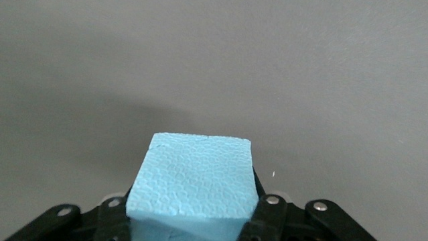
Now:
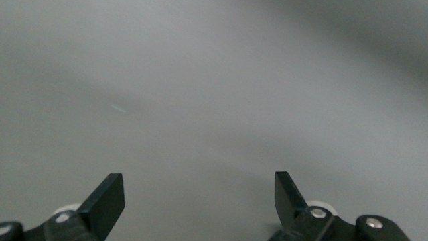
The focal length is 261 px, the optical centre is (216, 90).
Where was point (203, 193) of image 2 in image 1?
[52, 77]
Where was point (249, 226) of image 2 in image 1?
[134, 134]
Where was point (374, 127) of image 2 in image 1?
out of view
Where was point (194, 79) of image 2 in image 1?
out of view
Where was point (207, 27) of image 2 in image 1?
out of view
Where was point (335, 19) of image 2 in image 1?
out of view
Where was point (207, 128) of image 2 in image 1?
out of view
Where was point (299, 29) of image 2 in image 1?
out of view
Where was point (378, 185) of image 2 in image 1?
[344, 64]
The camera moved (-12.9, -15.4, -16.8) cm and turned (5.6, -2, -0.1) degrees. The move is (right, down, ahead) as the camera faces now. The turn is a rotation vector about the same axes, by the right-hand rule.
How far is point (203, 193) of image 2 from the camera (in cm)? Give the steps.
In image 1: (52, 77)
Lens distortion: small
With the camera's turn undone = (52, 77) rotated by (-5.6, 2, 0.1) degrees = (64, 102)
Disparity in x = 64 - 203 = -139 px
Pixels from centre = 64 - 216 = -152 px
Depth = (focal length * move right - pixels from centre * move ahead) / disparity = (261 * (-12.9) - (-152) * (-16.8)) / (-139) = (-3366.9 - 2553.6) / (-139) = -5920.5 / (-139) = 42.6 cm
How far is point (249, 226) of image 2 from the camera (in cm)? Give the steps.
In image 1: (134, 134)
Lens distortion: small
With the camera's turn undone = (134, 134) rotated by (-5.6, 2, 0.1) degrees = (142, 160)
Disparity in x = 142 - 249 = -107 px
Pixels from centre = 142 - 216 = -74 px
Depth = (focal length * move right - pixels from centre * move ahead) / disparity = (261 * (-12.9) - (-74) * (-16.8)) / (-107) = (-3366.9 - 1243.2) / (-107) = -4610.1 / (-107) = 43.1 cm
